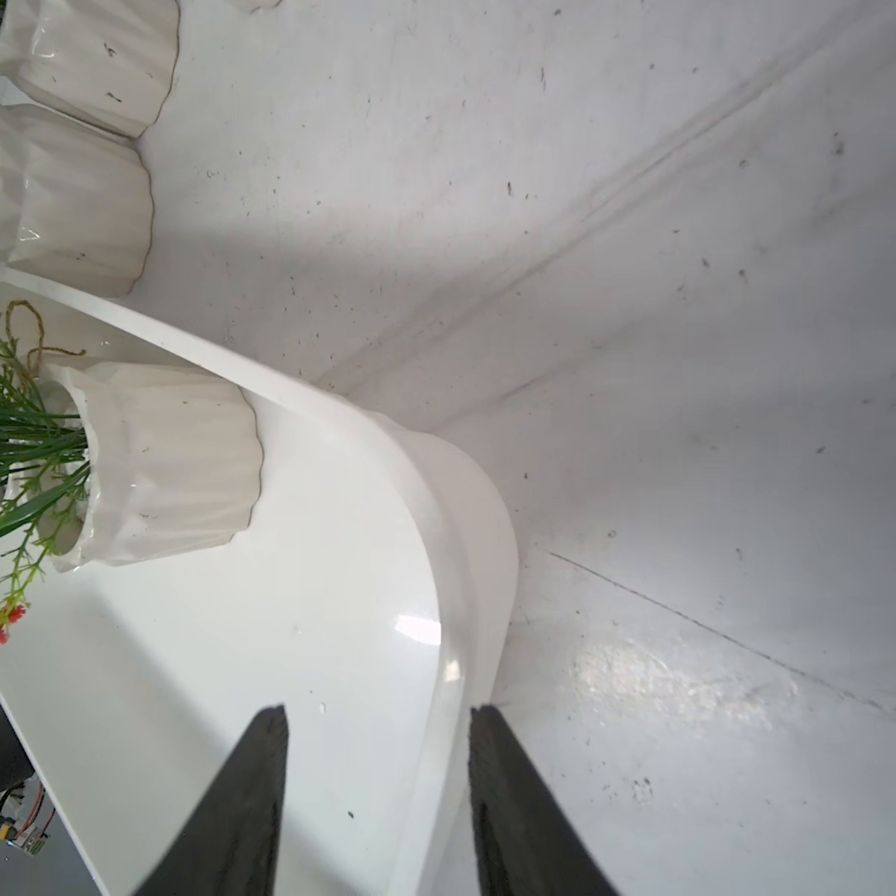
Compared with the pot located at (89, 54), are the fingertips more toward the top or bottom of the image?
The fingertips are closer to the bottom edge than the pot located at (89, 54).
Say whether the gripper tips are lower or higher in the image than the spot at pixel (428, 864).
The gripper tips are higher in the image.
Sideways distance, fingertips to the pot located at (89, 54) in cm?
I need to move sideways to line up with the pot located at (89, 54), and the move is 14.9 centimetres to the left.
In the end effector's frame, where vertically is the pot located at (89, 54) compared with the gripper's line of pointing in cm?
In the eye-in-hand camera, the up/down gap between the gripper's aim and the pot located at (89, 54) is 14.1 centimetres up.
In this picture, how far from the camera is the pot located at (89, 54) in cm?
In camera coordinates, the pot located at (89, 54) has a depth of 25.7 centimetres.
